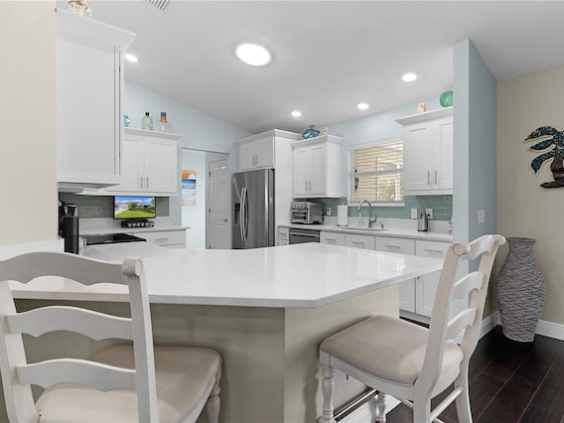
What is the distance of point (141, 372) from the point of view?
0.75 m

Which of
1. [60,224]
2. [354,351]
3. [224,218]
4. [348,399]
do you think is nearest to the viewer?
[354,351]

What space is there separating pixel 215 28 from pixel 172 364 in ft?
10.2

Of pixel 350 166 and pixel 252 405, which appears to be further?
pixel 350 166

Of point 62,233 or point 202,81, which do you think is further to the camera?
point 202,81

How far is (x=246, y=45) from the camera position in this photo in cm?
335

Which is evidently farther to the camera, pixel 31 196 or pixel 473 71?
pixel 473 71

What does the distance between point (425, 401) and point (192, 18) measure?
11.2ft

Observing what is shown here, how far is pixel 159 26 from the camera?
127 inches

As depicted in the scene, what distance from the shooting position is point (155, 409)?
0.78m

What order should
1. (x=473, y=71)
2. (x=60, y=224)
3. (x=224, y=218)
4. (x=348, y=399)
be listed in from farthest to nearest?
(x=224, y=218), (x=473, y=71), (x=60, y=224), (x=348, y=399)

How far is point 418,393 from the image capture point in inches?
42.5

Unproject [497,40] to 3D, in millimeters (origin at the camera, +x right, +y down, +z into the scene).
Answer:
(1791, -1422, 2756)

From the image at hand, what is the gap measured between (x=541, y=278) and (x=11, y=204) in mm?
3820

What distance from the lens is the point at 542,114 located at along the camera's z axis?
10.3 feet

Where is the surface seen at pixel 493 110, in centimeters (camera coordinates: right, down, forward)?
(211, -101, 332)

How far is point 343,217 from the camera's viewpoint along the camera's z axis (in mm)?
4625

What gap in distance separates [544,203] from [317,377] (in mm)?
2998

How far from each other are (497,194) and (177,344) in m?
3.47

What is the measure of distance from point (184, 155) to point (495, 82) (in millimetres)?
5882

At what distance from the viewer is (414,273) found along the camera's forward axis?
1339 mm

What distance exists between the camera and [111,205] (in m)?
4.45

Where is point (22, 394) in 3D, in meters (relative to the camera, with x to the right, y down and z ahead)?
(-0.69, 0.48, 0.85)
